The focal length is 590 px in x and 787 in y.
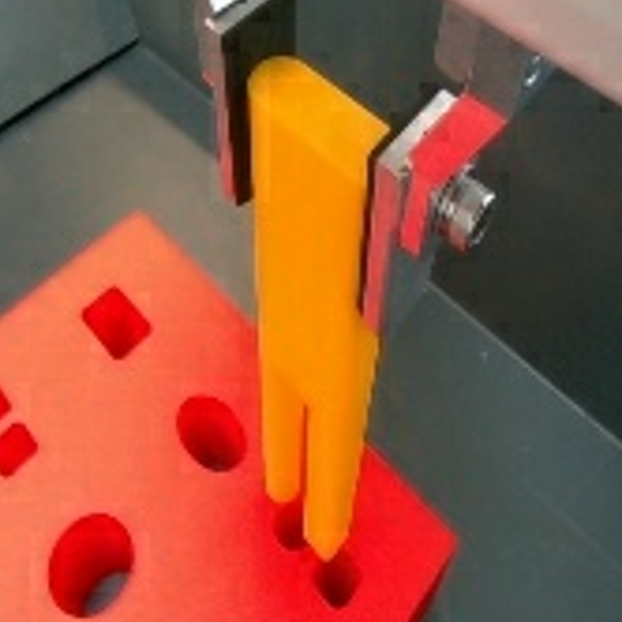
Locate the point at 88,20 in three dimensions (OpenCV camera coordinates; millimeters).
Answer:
(-188, -183, 493)

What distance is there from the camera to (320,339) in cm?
15.3

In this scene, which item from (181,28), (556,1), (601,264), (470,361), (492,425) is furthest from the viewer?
(181,28)

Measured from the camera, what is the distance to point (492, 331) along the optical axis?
370 millimetres

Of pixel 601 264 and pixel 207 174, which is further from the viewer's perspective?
pixel 207 174

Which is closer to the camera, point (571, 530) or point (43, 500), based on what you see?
point (43, 500)

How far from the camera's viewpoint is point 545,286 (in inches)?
13.10

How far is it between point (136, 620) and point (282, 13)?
0.18 m

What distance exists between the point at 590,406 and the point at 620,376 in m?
0.03

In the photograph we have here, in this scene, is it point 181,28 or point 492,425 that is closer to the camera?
point 492,425

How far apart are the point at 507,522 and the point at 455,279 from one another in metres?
0.12

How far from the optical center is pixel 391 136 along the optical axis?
0.11 meters

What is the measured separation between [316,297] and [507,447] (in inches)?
8.79

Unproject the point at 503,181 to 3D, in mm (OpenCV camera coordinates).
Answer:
(105, -53, 325)

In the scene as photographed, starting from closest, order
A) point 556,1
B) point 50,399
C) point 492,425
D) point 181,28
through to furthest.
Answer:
point 556,1 → point 50,399 → point 492,425 → point 181,28

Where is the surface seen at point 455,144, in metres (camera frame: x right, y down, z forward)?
(0.025, -0.022, 0.104)

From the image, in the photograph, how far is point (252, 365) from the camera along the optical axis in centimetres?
29.1

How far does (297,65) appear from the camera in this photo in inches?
5.32

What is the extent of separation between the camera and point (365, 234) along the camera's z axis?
121mm

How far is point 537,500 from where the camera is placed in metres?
0.32

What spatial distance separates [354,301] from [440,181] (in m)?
0.04

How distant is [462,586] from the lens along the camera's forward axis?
28.9 cm

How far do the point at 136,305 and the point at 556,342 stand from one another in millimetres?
236
